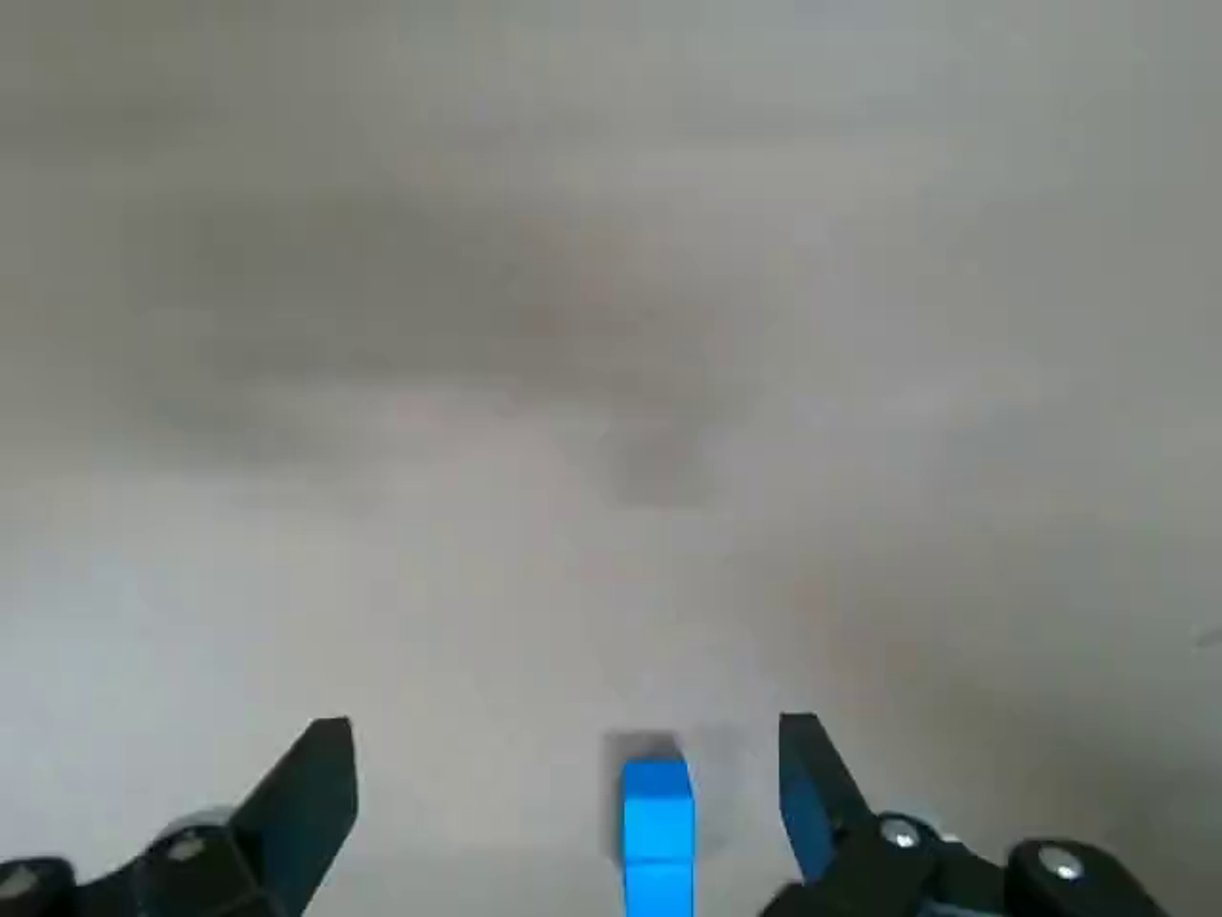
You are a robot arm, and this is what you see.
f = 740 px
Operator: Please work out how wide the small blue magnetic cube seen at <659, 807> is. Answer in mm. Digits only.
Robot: 20
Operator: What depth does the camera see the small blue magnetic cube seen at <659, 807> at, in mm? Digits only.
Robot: 212
